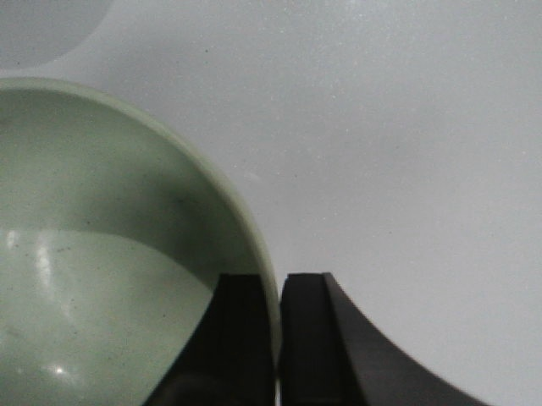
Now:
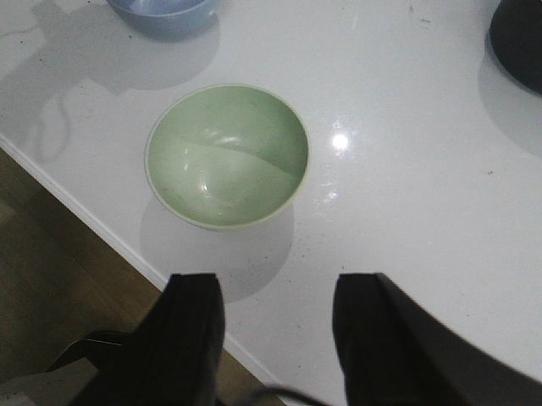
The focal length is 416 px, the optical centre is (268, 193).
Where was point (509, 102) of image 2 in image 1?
out of view
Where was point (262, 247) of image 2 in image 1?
hidden
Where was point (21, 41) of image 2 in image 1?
out of view
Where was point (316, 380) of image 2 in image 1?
out of view
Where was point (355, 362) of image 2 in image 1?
on the gripper
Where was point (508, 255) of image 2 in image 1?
out of view
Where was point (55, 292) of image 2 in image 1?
hidden
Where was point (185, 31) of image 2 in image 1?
out of view
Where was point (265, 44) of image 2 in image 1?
out of view
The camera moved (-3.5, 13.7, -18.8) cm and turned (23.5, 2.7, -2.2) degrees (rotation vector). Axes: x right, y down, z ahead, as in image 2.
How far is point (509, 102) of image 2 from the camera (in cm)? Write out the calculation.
Same point in image 1: out of view, so can't triangulate
Depth ≈ 42.7 cm
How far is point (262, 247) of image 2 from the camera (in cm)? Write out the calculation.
Same point in image 1: hidden, so can't triangulate
Depth ≈ 36.5 cm
